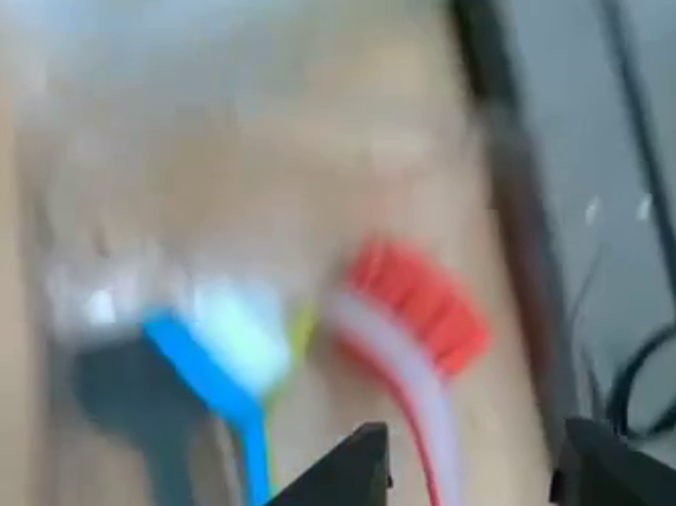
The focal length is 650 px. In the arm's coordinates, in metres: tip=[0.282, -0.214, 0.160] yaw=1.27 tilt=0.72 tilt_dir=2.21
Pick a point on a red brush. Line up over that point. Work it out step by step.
Red brush: pixel (422, 404)
Going straight down, the gripper lands at: (239, 456)
Gap right in the image ~ 0.057 m
Gap up in the image ~ 0.020 m
Image right, in the arm's axes = (cos(yaw), sin(yaw)) = (cos(1.27), sin(1.27)) = (0.296, 0.955)
Image up, in the arm's axes = (-sin(yaw), cos(yaw)) = (-0.955, 0.296)
Move = gap right * image right + gap up * image up = 0.057 * (0.296, 0.955) + 0.020 * (-0.955, 0.296) = (-0.002, 0.060) m
Target = tip + move = (0.282, -0.214) + (-0.002, 0.060) = (0.280, -0.154) m
Length of the move = sqrt((-0.002)**2 + 0.060**2) = 0.060 m
Already lined up (within 0.02 m)? 0.060 >= 0.02, so no
